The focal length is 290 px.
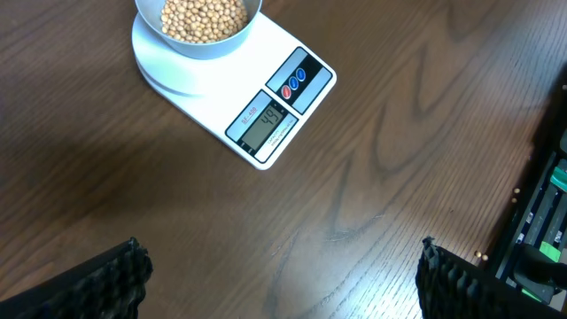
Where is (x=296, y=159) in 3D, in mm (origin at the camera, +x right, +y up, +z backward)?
(13, 0, -338)

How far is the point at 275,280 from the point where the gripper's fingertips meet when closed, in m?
0.23

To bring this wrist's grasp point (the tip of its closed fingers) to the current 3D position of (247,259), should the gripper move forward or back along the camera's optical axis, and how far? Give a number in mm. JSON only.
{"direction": "forward", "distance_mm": 212}

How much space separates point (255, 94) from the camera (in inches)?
12.82

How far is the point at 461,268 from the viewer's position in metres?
0.08

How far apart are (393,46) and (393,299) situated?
319mm

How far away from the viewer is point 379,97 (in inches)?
14.59

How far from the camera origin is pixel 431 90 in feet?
1.26

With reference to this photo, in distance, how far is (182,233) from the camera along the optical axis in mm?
305

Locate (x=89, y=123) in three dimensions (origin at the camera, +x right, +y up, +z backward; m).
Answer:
(-0.219, 0.040, -0.318)

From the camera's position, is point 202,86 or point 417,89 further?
point 417,89

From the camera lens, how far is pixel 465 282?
7.5 cm

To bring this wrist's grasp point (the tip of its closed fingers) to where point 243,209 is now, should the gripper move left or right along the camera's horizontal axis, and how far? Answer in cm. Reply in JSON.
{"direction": "left", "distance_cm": 4.6}

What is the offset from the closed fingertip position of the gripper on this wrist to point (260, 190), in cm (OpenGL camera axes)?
(-2.8, -0.1, -23.0)

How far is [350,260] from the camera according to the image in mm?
321

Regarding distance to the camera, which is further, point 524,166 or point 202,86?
point 524,166

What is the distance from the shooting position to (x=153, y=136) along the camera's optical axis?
0.32 meters

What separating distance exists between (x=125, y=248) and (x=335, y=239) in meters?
0.27

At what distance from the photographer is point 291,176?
0.33m

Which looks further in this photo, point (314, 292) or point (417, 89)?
point (417, 89)

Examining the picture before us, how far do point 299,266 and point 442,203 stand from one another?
192 mm

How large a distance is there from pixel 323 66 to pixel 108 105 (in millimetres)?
254

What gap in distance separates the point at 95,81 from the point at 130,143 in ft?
0.28

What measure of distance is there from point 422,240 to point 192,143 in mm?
290

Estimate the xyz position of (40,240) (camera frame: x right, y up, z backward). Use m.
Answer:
(-0.247, -0.081, -0.286)
